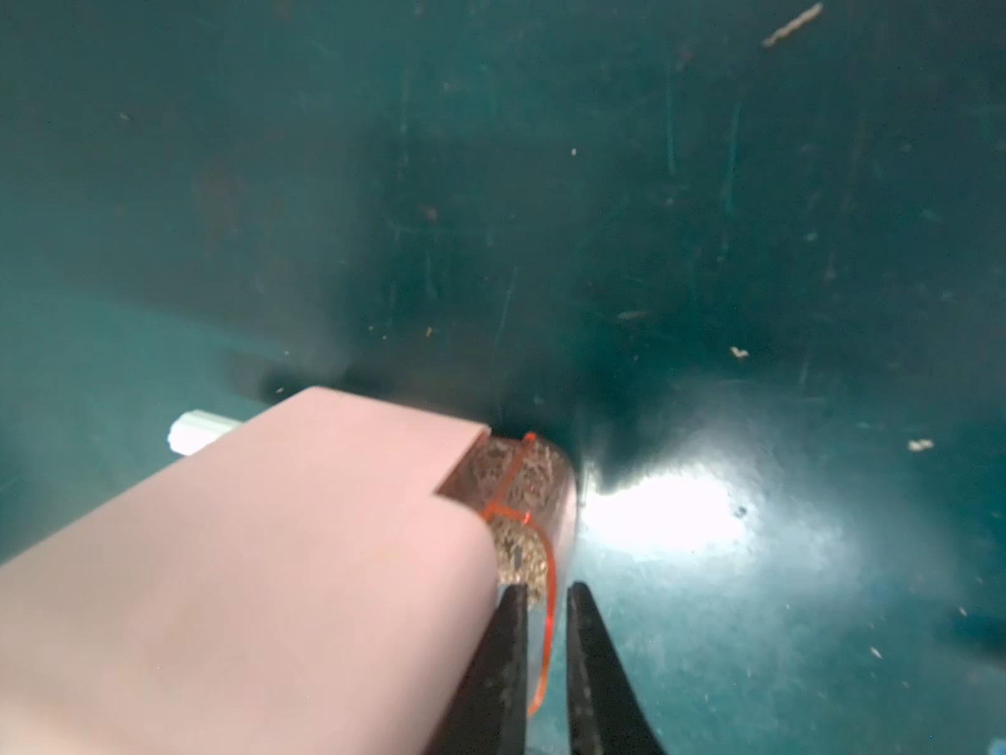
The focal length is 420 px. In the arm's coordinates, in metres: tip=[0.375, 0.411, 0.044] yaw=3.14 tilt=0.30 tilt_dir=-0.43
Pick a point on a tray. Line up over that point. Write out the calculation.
Tray: pixel (526, 497)
Going straight down, the gripper lands at: (549, 557)
Gap right in the picture ≈ -0.004 m
Gap up in the picture ≈ 0.023 m
Picture right, in the arm's axes = (cos(yaw), sin(yaw)) = (cos(3.14), sin(3.14)) = (-1.000, 0.002)
Picture up, in the arm's axes = (-sin(yaw), cos(yaw)) = (-0.002, -1.000)
Move = gap right × picture right + gap up × picture up = -0.004 × (-1.000, 0.002) + 0.023 × (-0.002, -1.000) = (0.004, -0.023) m
Goal = tip + move = (0.375, 0.411) + (0.004, -0.023) = (0.379, 0.388) m
Distance to move = √(0.004² + (-0.023)²) = 0.023 m
Lined up before the move (within 0.02 m)? 0.023 ≥ 0.02, so no
